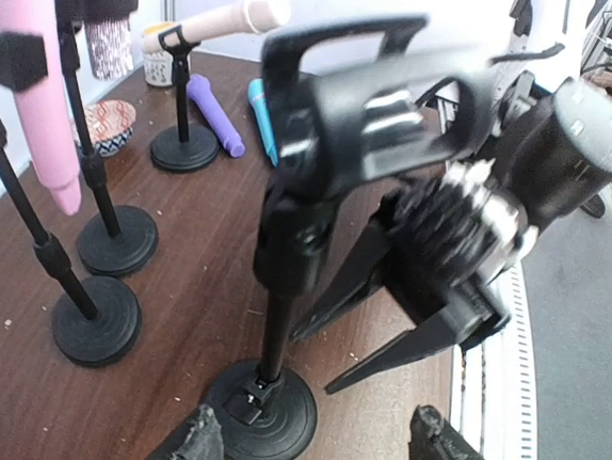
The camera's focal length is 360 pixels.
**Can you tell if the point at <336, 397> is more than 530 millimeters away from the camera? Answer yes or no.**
No

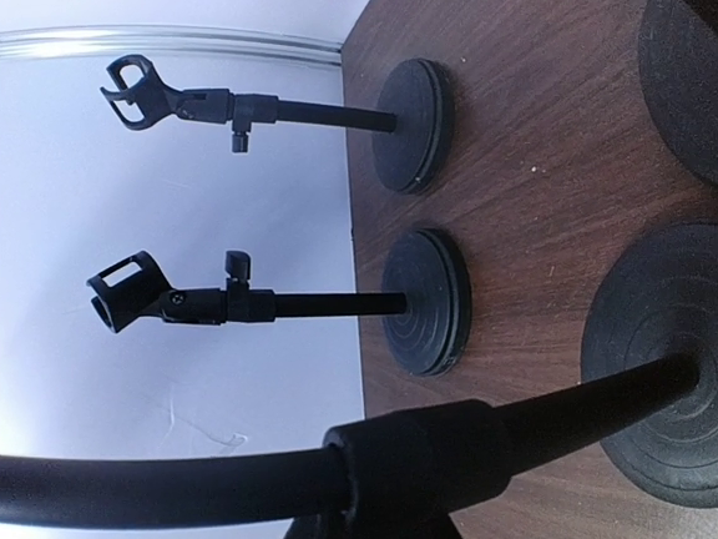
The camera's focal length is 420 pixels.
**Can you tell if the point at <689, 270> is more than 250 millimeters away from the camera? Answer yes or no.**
No

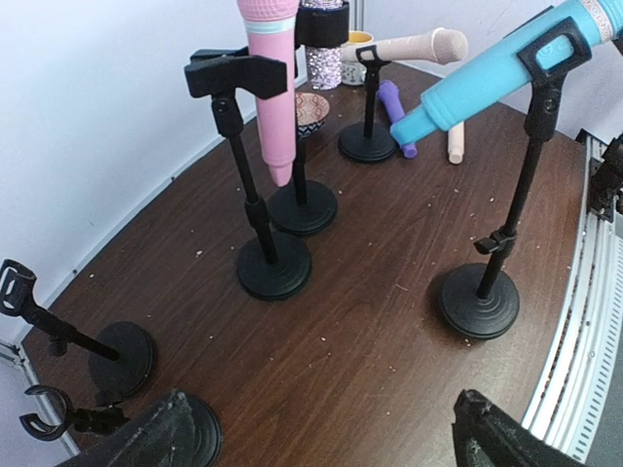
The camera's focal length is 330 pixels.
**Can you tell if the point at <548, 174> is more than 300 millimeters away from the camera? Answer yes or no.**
Yes

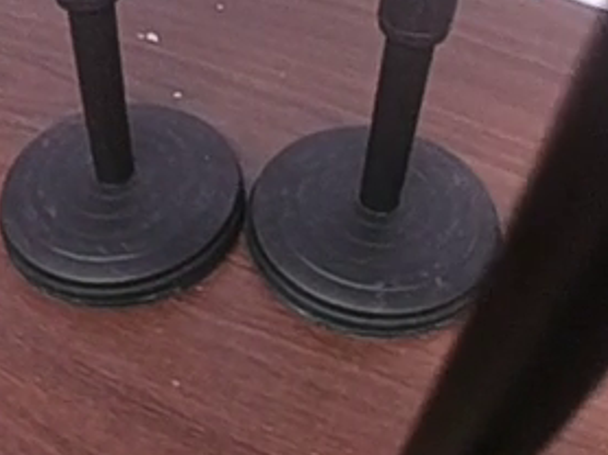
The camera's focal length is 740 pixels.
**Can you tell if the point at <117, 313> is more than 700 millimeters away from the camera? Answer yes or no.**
No

